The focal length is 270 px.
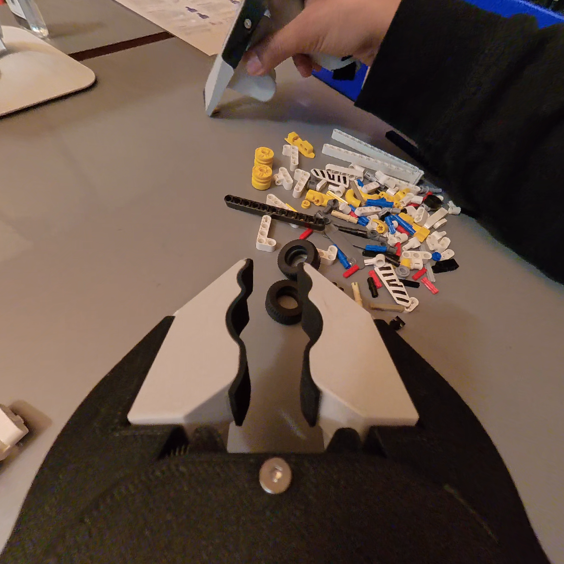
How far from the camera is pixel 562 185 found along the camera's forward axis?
20.9cm

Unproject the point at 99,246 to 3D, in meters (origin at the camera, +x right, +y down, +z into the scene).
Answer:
(-0.133, -0.024, 0.197)

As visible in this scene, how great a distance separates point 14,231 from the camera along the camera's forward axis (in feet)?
0.632

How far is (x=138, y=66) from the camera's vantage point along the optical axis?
0.337m

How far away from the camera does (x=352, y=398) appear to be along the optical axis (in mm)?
67

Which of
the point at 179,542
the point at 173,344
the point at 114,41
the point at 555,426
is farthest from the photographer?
the point at 114,41

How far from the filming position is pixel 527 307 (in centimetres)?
22.8

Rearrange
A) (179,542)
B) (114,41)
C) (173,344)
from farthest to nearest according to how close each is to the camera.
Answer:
(114,41)
(173,344)
(179,542)

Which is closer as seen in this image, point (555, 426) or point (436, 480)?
point (436, 480)

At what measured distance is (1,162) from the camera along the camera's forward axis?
0.225 meters

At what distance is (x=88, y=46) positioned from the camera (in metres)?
0.344

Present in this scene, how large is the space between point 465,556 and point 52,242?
9.99 inches

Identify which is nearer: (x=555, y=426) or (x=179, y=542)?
(x=179, y=542)

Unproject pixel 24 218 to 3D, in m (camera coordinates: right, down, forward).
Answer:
(-0.189, -0.046, 0.200)

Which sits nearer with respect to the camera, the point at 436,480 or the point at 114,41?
the point at 436,480

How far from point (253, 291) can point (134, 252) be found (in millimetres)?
92

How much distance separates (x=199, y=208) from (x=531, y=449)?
286 millimetres

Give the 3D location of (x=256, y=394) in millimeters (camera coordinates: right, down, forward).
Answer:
(-16, 68, 160)

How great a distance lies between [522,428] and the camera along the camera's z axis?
0.173 meters

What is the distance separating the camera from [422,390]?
0.070m

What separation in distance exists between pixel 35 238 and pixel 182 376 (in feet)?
0.652

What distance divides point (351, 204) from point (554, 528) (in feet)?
0.816

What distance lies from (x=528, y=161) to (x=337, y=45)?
0.581 feet
